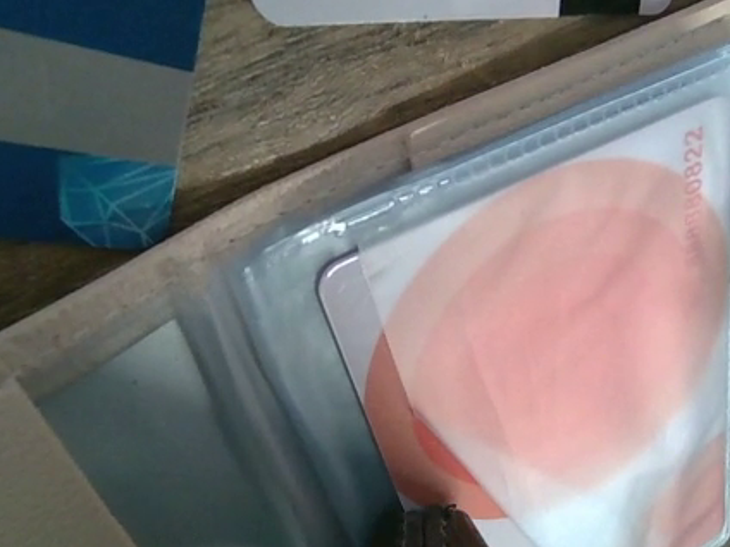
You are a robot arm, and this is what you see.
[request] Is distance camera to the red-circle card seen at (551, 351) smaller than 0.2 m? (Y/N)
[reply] Y
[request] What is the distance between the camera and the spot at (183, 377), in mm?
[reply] 67
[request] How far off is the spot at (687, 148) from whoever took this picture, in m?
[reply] 0.079
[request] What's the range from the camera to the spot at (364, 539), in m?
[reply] 0.083
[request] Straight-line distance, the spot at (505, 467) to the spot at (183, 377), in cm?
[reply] 4.3
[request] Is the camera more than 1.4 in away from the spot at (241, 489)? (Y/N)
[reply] Y
